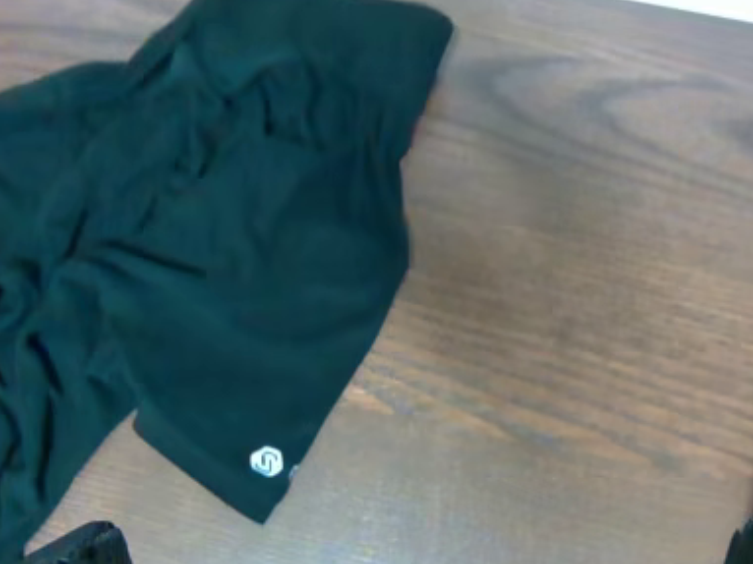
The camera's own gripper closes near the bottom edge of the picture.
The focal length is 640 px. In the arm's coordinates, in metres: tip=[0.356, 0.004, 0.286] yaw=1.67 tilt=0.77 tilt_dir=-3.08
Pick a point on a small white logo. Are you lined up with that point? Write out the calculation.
Small white logo: at (266, 456)
Spot straight below the gripper: (407, 540)
Error right in the image: about -0.085 m
Error up in the image: about 0.047 m
Image right, in the arm's axes = (cos(yaw), sin(yaw)) = (cos(1.67), sin(1.67)) = (-0.099, 0.995)
Image up, in the arm's axes = (-sin(yaw), cos(yaw)) = (-0.995, -0.099)
Move = error right * image right + error up * image up = -0.085 * (-0.099, 0.995) + 0.047 * (-0.995, -0.099) = (-0.038, -0.089) m
Target = tip + move = (0.356, 0.004) + (-0.038, -0.089) = (0.318, -0.085) m
Length of the move = sqrt((-0.038)^2 + (-0.089)^2) = 0.097 m
Lined up (within 0.02 m)? 0.097 >= 0.02, so no
